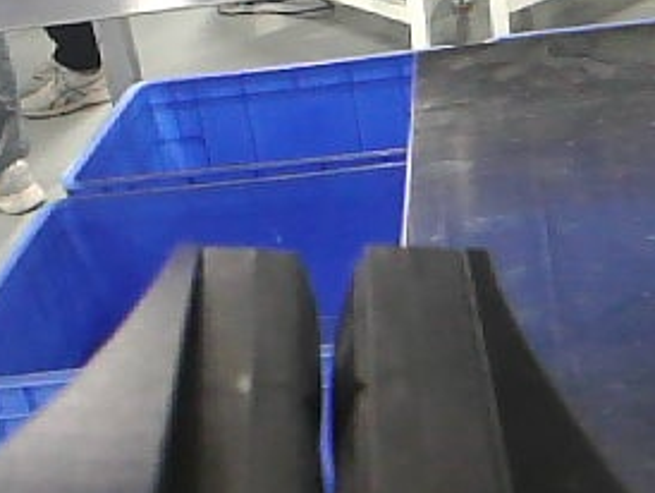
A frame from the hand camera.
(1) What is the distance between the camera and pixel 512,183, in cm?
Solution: roughly 51.6 cm
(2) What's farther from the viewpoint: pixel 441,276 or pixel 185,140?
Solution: pixel 185,140
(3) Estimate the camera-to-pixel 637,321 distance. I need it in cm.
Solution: roughly 41.2 cm
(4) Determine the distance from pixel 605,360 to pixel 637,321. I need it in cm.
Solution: roughly 2.5 cm
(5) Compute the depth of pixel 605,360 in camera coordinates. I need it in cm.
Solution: roughly 39.5 cm
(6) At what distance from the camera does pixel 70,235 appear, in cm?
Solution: roughly 116.0 cm
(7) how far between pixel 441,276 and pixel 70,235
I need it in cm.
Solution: roughly 108.2 cm
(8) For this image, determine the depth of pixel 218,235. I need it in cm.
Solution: roughly 118.5 cm
